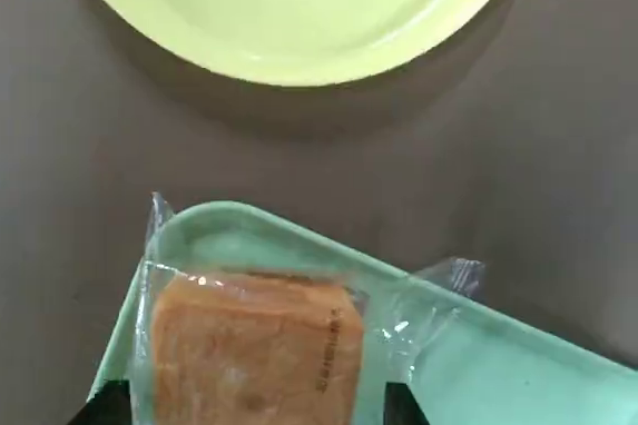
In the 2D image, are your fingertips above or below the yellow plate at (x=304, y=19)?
Below.

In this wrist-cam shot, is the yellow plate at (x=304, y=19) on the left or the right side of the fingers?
Right.

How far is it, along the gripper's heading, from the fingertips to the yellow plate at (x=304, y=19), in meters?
0.024 m.

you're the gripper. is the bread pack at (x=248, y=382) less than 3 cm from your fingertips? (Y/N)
Y.

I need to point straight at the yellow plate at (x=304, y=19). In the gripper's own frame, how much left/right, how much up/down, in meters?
0.016 m right, 0.135 m up.

